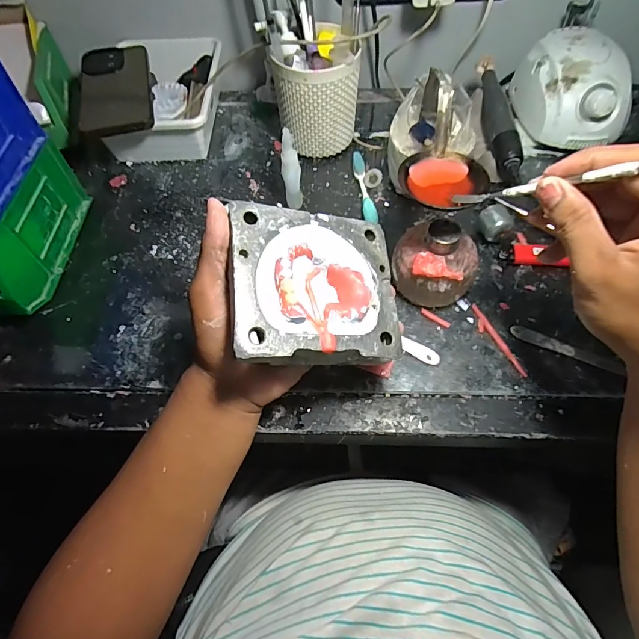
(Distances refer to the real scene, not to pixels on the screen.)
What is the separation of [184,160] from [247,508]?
1.355 feet

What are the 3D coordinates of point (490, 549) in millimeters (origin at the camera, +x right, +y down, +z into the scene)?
(134, 180, 321)

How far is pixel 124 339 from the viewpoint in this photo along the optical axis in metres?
0.382

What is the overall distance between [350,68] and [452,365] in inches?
12.37

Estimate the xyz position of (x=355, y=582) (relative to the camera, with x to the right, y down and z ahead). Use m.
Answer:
(0.026, 0.185, 0.289)

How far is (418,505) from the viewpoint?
0.345 metres

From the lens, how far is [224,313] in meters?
0.289

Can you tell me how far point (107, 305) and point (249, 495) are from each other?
0.809 ft

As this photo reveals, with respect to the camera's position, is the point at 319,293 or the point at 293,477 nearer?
the point at 319,293

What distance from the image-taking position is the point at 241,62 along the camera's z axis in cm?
56.9

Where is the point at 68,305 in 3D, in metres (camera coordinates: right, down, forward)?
(-0.245, -0.014, 0.401)

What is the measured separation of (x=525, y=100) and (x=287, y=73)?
30.6 centimetres

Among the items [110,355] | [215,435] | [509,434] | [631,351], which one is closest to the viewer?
[631,351]

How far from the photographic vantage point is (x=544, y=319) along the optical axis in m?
0.382

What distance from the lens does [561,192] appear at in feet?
0.817

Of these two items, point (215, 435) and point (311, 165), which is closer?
point (215, 435)

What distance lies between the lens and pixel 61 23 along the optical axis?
528 mm

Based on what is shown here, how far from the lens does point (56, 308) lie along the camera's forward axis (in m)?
0.398

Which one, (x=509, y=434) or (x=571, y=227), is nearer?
(x=571, y=227)

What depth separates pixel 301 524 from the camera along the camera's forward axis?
1.120 ft

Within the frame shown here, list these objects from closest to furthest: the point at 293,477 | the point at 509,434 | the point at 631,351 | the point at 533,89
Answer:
the point at 631,351, the point at 509,434, the point at 293,477, the point at 533,89

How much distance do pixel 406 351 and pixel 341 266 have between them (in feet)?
0.353

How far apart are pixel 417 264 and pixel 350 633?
27.2 cm
